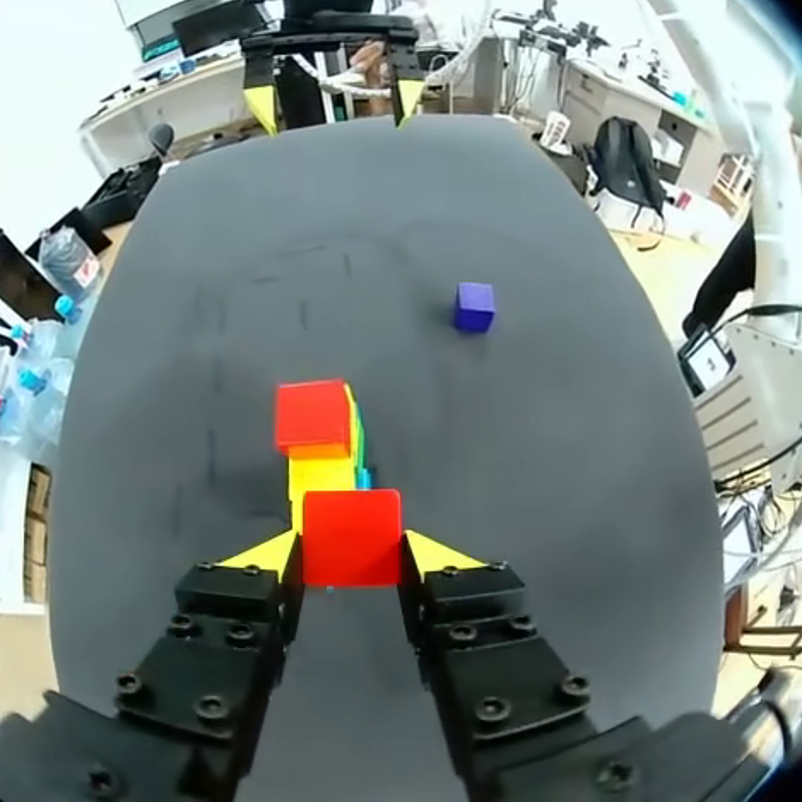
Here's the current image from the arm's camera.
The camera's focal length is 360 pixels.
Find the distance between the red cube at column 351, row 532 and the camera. The depth is 0.104 m.
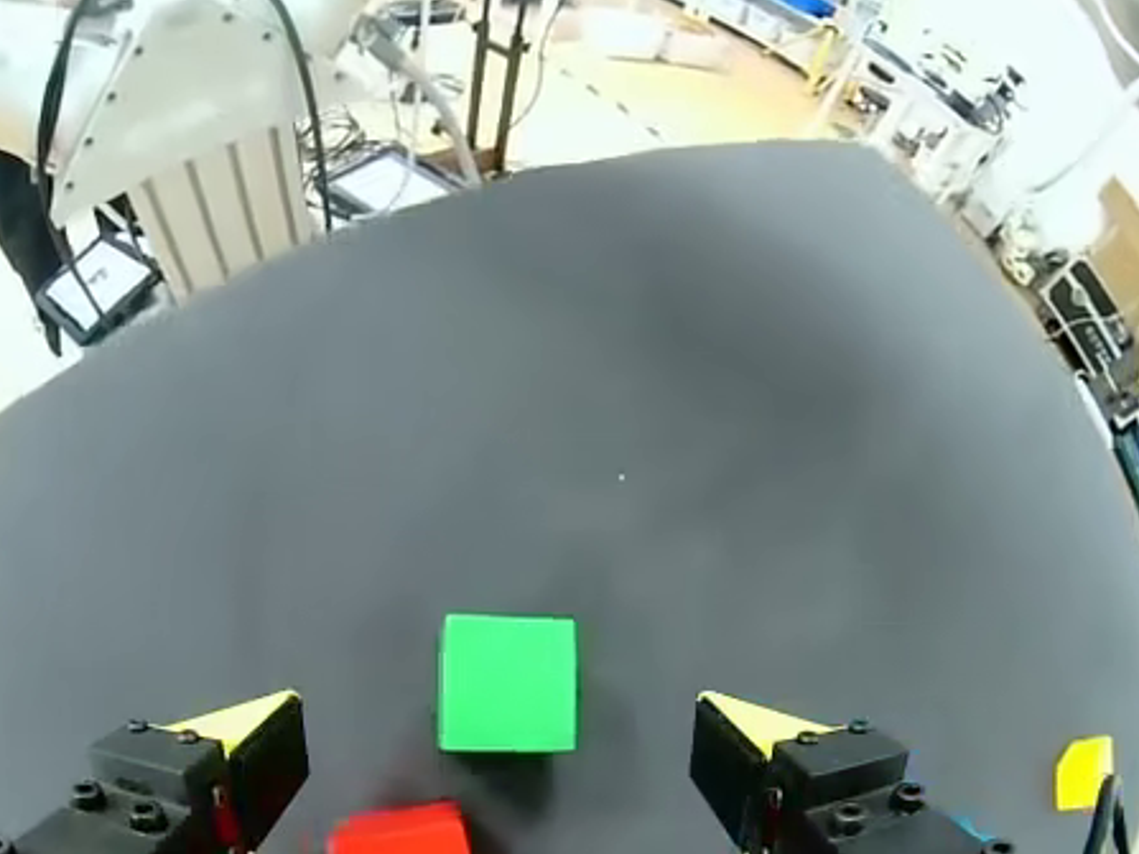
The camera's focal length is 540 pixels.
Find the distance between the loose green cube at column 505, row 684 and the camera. The depth is 0.112 m.
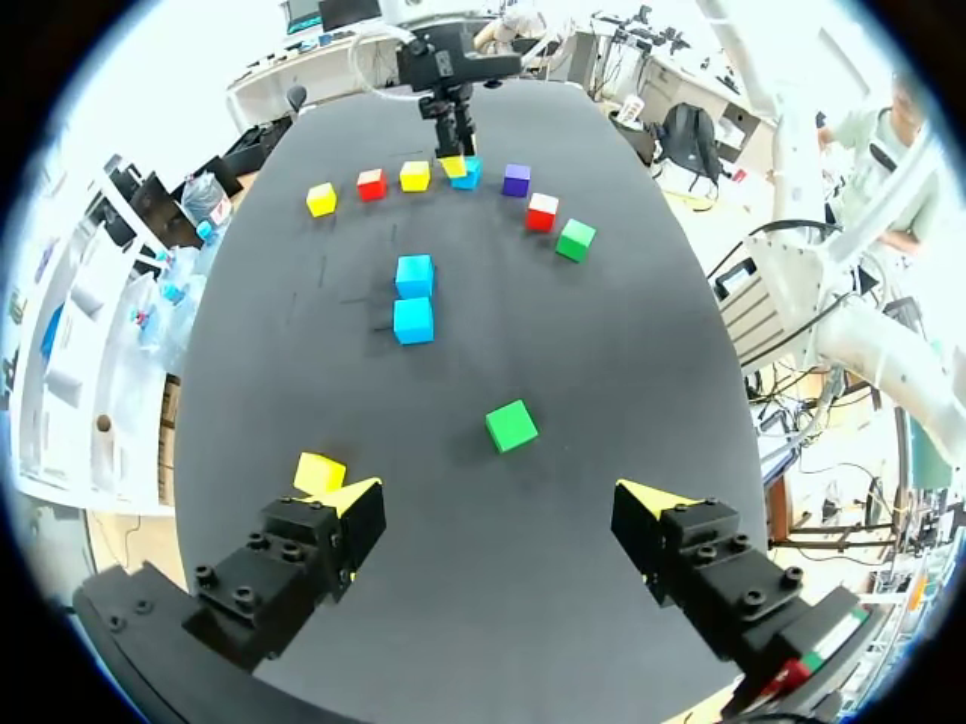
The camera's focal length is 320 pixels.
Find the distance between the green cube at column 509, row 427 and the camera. The depth is 0.231 m.
